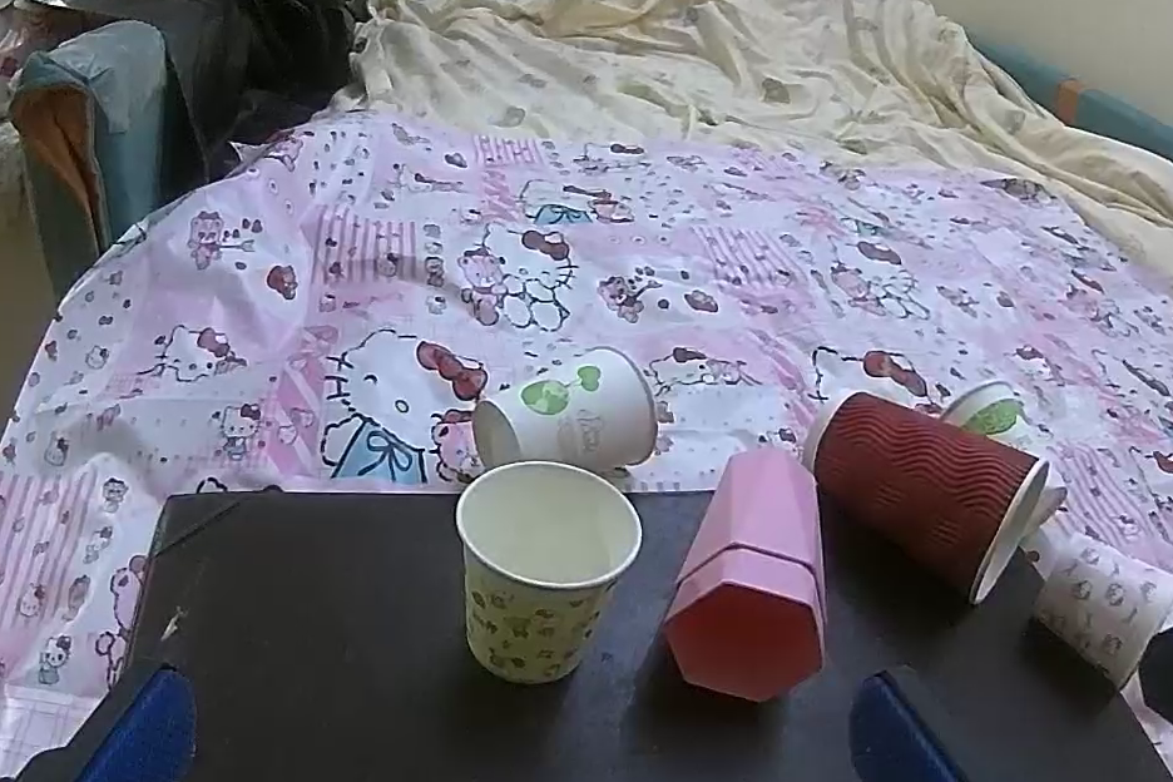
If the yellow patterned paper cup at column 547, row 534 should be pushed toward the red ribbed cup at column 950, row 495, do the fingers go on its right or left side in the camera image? left
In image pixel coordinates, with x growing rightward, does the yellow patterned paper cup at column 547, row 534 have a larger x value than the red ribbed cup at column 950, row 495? no
